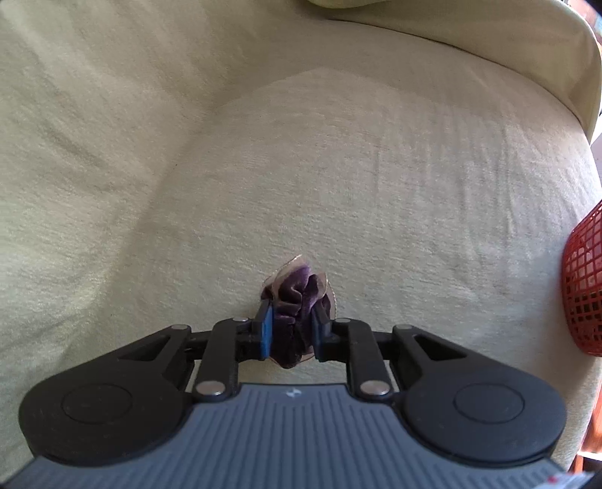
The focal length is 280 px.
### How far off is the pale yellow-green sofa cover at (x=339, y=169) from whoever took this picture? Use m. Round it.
about 0.23 m

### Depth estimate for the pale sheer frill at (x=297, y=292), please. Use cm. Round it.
about 15 cm

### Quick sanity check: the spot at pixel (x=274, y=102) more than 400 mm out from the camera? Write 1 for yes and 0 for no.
0

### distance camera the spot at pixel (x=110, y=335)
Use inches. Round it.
about 8 in

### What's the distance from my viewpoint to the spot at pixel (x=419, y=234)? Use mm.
about 198 mm

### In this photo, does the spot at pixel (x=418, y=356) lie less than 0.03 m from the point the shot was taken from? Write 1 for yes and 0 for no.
0

